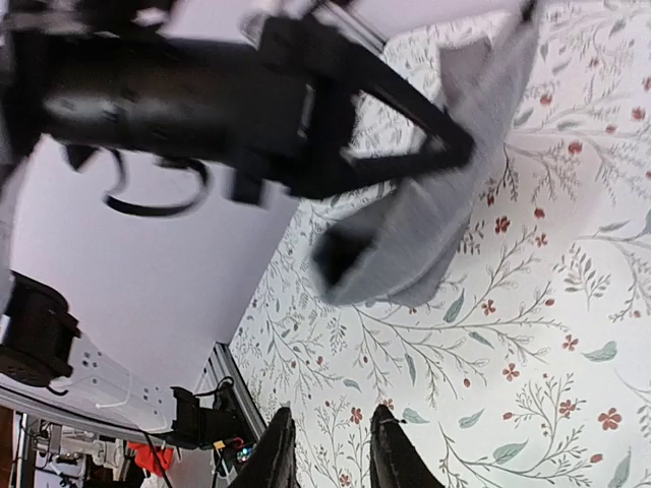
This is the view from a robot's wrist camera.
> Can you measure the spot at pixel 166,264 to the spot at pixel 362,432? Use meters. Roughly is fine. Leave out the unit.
0.46
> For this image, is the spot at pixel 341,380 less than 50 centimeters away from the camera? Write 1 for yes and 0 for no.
1
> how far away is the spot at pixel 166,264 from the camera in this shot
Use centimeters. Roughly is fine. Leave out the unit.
60
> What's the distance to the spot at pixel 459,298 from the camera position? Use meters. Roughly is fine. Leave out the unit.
0.31
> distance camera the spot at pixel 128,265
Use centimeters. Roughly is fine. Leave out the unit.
56
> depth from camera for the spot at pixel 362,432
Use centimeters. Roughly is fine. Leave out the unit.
33
